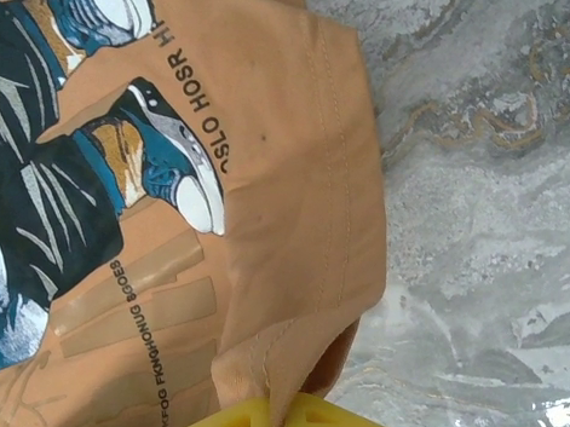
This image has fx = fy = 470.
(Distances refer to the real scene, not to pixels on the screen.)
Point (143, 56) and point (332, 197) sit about 0.11 metres from each other.
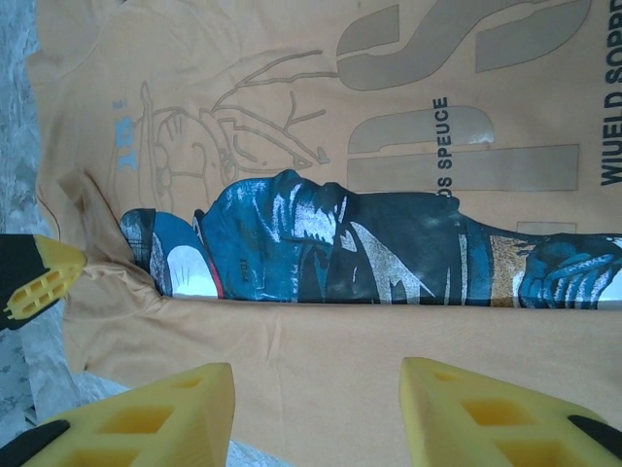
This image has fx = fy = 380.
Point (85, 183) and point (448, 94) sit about 0.36 metres from each other.
